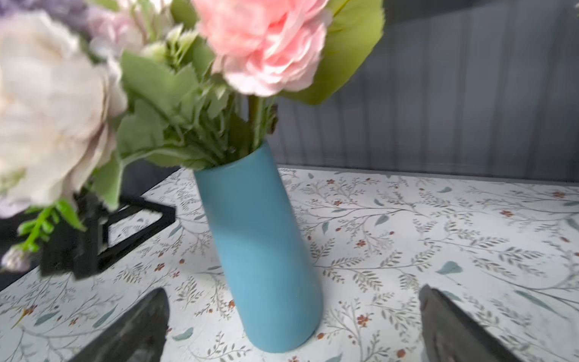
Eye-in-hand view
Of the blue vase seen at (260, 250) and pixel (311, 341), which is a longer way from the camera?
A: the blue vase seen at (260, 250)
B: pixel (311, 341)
B
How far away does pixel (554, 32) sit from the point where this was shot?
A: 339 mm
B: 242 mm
A
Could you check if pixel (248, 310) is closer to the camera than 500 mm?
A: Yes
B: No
A
